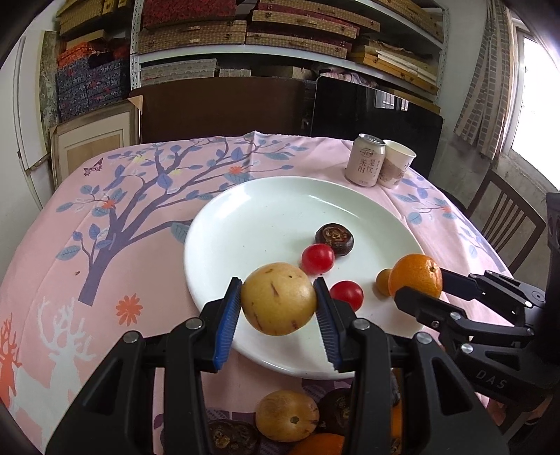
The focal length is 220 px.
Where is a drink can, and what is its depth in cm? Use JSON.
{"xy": [366, 158], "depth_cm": 34.2}
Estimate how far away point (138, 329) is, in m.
0.145
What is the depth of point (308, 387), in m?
0.131
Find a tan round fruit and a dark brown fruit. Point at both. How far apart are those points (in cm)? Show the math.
Tan round fruit: pixel (279, 299), depth ≈ 9.8 cm
Dark brown fruit: pixel (333, 234), depth ≈ 22.3 cm
Offset across the image ≈ 6.5 cm
Depth offset = 22.3 − 9.8 = 12.5 cm
Total distance = √(offset across the image² + depth offset²) = √(6.5² + 12.5²) = 14.1 cm
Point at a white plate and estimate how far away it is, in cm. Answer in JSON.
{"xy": [261, 222], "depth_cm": 25.6}
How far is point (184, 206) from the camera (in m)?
0.277
